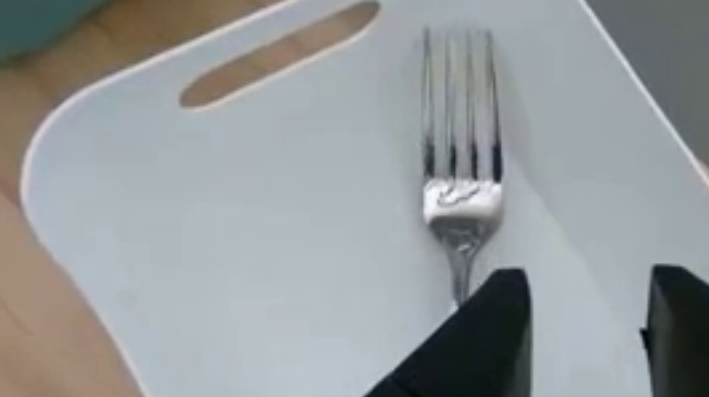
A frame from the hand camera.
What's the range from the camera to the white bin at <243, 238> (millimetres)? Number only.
265
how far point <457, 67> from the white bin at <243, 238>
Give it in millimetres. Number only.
80
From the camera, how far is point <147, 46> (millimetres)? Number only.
289
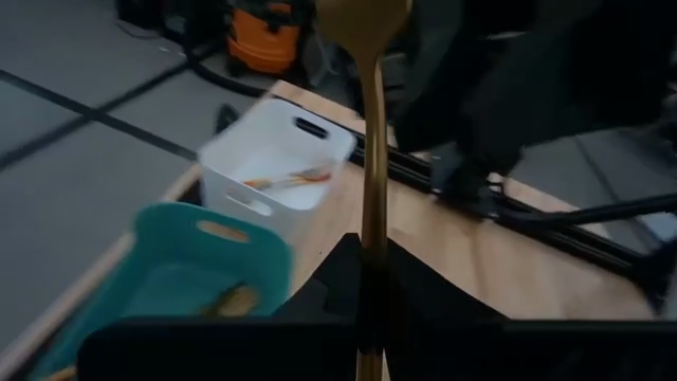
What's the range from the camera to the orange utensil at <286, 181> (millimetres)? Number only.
484
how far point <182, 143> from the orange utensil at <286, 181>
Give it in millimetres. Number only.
1432
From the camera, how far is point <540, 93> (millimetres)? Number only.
96
